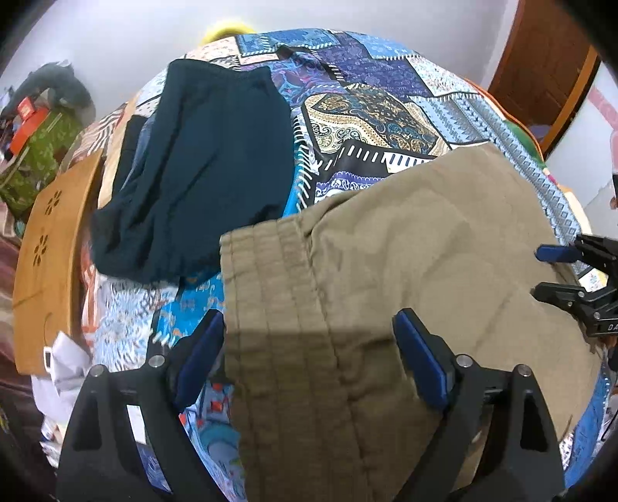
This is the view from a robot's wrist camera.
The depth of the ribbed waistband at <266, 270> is 12.0 centimetres.
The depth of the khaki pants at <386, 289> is 11.7 centimetres.
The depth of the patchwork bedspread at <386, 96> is 28.0 centimetres.
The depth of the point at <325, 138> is 23.3 centimetres.
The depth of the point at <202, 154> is 24.2 centimetres.
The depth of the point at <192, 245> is 21.3 centimetres.
